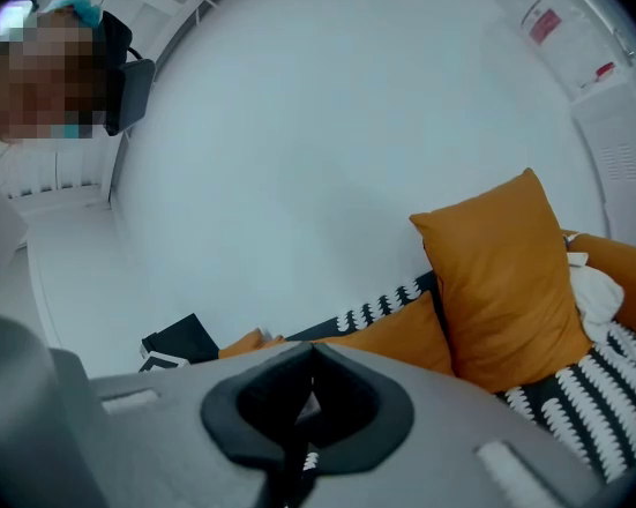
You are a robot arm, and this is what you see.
Compute the depth of the wall near (324, 158) in camera coordinates.
Answer:
roughly 22.7 inches
Checking: how far is the spot at pixel (167, 229) from my camera right now?
Answer:
roughly 39.4 inches
Is the spot at pixel (312, 189) located more distant from the camera compared to the spot at pixel (187, 334)?
Answer:
no
